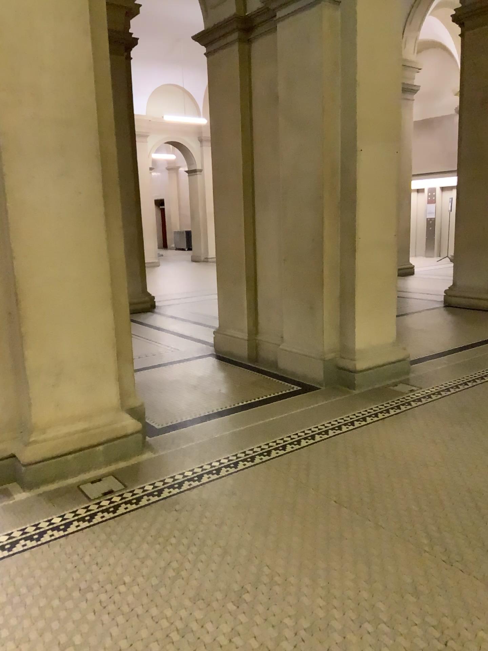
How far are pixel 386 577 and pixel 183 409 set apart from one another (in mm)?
2260

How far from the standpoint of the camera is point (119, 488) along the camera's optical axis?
2914 millimetres

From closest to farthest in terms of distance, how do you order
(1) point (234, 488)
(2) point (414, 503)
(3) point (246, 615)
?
(3) point (246, 615), (2) point (414, 503), (1) point (234, 488)

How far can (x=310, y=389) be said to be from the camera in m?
4.51

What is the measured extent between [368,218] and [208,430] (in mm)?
2164

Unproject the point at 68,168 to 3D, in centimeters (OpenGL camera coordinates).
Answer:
(-96, 83, -298)

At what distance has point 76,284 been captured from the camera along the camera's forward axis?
3100mm

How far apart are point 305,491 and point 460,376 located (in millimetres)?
2379

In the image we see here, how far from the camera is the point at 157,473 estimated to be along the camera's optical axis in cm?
308

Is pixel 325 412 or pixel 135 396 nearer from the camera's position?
pixel 135 396

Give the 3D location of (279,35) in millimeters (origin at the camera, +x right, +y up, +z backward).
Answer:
(300, 2312, -4422)

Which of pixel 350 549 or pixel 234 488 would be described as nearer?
pixel 350 549

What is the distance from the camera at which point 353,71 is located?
13.9 feet

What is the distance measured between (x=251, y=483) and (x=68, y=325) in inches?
53.6

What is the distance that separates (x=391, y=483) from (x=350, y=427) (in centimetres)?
81

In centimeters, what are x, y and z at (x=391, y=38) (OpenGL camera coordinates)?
(121, 228, -439)

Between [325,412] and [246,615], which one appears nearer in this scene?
[246,615]

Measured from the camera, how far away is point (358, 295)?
451cm

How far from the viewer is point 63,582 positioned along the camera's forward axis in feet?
7.13

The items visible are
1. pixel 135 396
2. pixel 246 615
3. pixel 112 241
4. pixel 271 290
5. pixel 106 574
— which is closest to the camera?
pixel 246 615

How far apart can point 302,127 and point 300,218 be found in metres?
0.75

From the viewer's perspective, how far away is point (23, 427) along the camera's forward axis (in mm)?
3104

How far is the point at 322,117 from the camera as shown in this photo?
4359 millimetres
